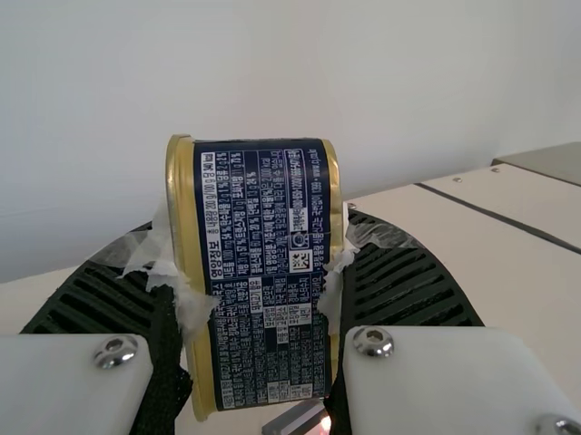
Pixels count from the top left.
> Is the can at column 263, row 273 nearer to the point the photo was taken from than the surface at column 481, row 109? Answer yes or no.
yes
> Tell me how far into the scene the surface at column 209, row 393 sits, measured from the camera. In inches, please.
4.1 in
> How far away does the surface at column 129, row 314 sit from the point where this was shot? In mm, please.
82 mm
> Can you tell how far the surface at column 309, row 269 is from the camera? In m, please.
0.101 m
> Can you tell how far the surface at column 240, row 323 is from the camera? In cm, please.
10.2 cm
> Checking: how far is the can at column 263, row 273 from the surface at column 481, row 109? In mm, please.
633 mm
